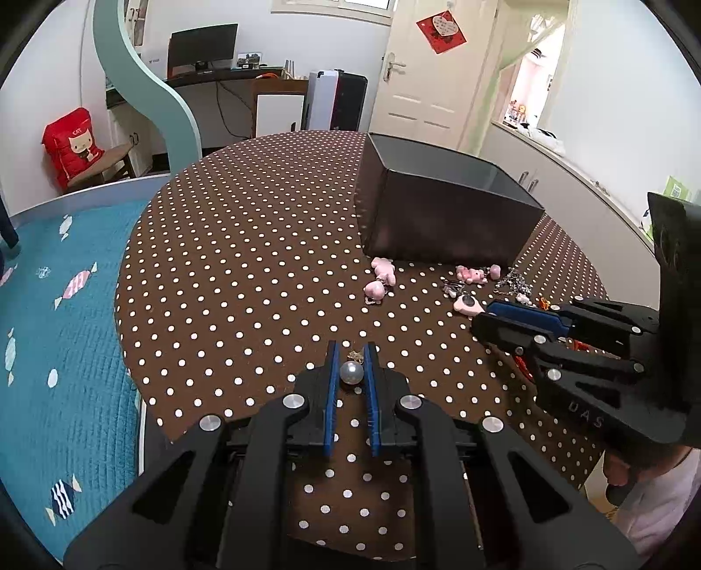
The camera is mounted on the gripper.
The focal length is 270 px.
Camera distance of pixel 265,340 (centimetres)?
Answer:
13.4 centimetres
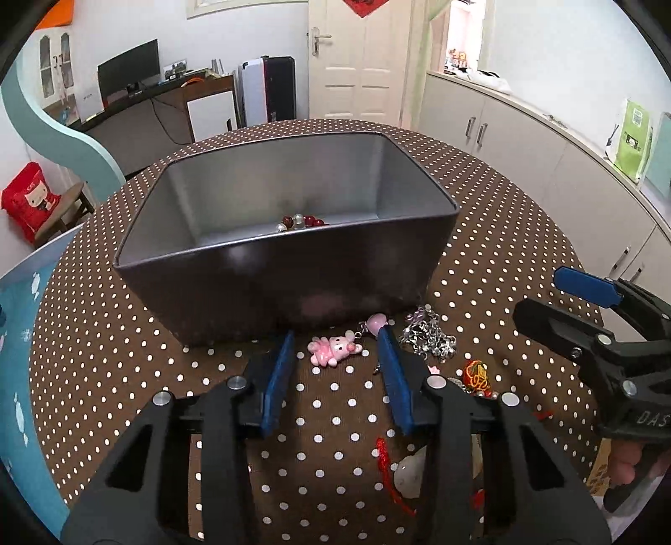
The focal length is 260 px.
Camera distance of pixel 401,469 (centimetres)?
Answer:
7.9 centimetres
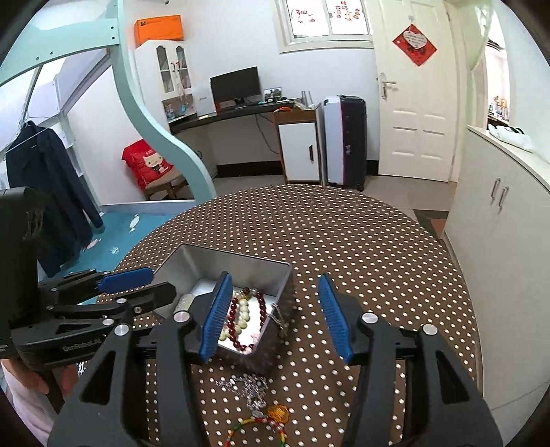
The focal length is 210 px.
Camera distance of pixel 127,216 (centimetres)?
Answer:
109.7 centimetres
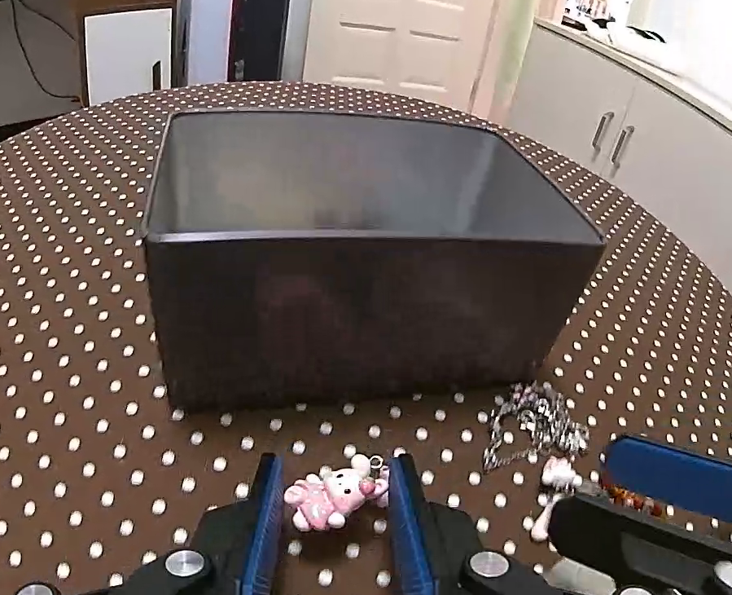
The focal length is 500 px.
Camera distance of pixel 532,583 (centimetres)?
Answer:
6.8 centimetres
